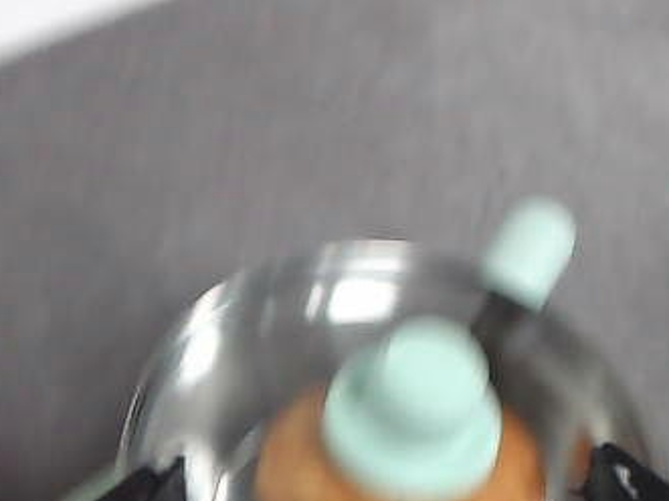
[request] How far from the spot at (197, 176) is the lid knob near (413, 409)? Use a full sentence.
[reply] The vector from the lid knob near (413, 409) to the spot at (197, 176) has a length of 0.339 m.
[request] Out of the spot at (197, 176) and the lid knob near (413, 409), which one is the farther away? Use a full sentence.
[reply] Of the spot at (197, 176) and the lid knob near (413, 409), the one farther from the camera is the spot at (197, 176).
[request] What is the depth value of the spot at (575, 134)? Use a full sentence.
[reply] The spot at (575, 134) lies at roughly 0.616 m from the camera.
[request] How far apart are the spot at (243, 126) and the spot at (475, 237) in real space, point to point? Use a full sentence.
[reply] A string stretched from the spot at (243, 126) to the spot at (475, 237) would measure 0.163 m.
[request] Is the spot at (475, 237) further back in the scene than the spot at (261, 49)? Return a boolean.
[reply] false
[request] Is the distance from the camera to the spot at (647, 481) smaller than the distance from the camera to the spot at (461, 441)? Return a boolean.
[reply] true
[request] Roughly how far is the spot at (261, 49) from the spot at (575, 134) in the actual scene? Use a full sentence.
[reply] The direct distance between the spot at (261, 49) and the spot at (575, 134) works out to 0.222 m.
